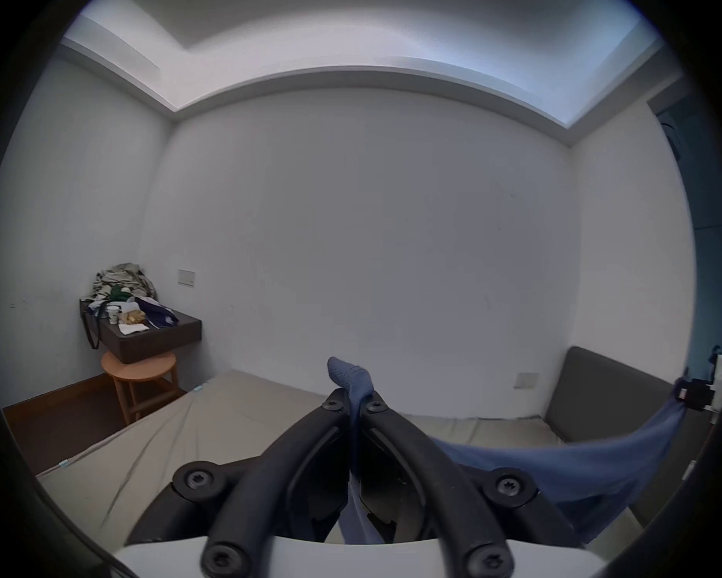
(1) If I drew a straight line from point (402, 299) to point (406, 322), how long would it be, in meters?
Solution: approx. 0.112 meters
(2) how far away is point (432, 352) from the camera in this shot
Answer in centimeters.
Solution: approx. 102.8 centimeters
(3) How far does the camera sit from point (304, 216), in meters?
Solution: approx. 1.074 meters
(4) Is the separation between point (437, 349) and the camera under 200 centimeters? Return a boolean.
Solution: true
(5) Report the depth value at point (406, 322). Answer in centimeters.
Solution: approx. 103.9 centimeters
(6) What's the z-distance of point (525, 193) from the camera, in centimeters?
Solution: approx. 94.4 centimeters
